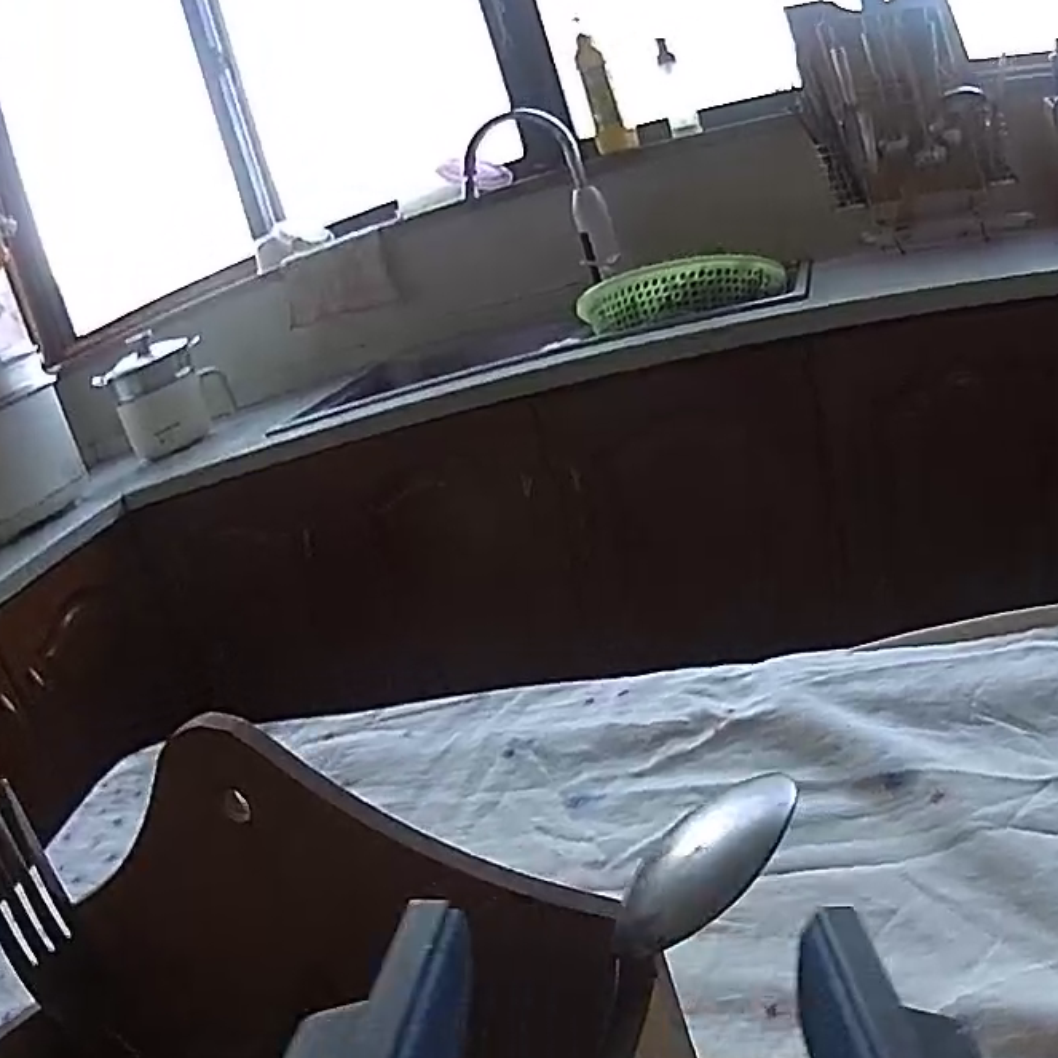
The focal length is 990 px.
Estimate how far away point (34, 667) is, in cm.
121.2
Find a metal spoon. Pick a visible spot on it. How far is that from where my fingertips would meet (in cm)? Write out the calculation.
Where the fingertips would meet: pixel (625, 945), depth ~ 12.9 cm
Metal spoon: pixel (709, 857), depth ~ 13.7 cm
Ahead = object depth - fingertip depth = 13.7 - 12.9 = 0.8 cm
Right of the fingertips ~ 1.2 cm
Down from the fingertips ~ -1.1 cm
Straight-line distance = sqrt(ahead**2 + right**2 + down**2) = sqrt(0.8**2 + 1.2**2 + (-1.1)**2) = 1.8 cm
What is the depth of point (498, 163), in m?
1.583
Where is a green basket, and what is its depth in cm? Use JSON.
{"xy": [647, 296], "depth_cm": 123.9}
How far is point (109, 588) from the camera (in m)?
1.373
